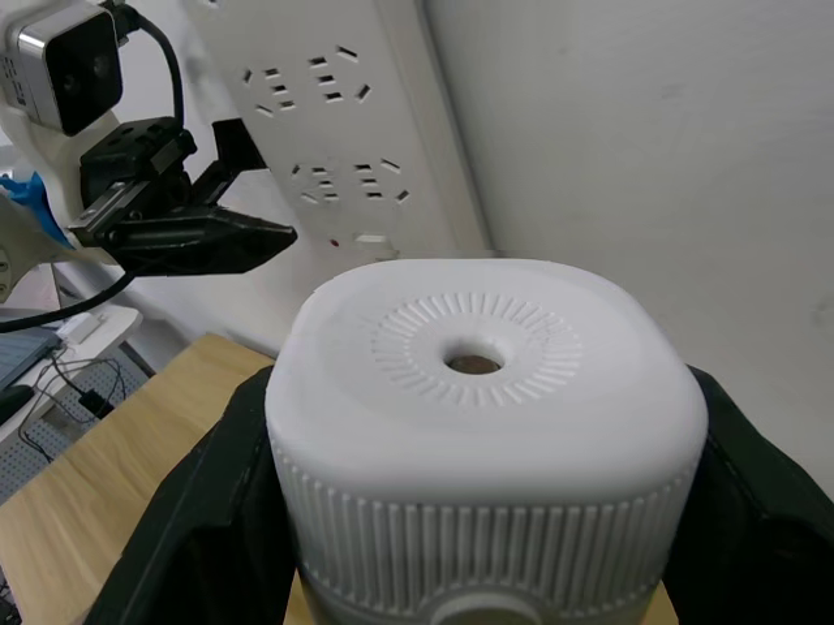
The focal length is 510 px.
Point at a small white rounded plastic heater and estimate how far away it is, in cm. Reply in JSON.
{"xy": [488, 423], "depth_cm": 6.0}
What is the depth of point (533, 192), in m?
0.201
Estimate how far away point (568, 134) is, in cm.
17.6
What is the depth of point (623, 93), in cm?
15.5
